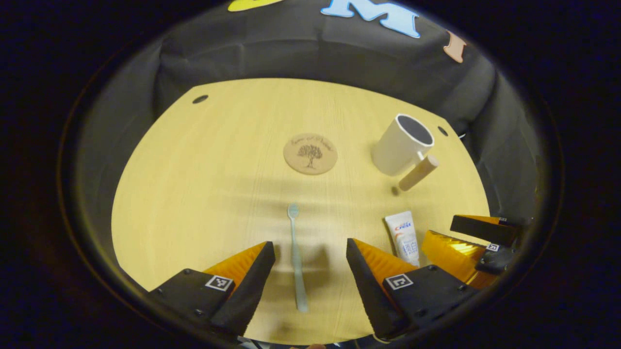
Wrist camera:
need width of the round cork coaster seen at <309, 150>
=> 95 mm
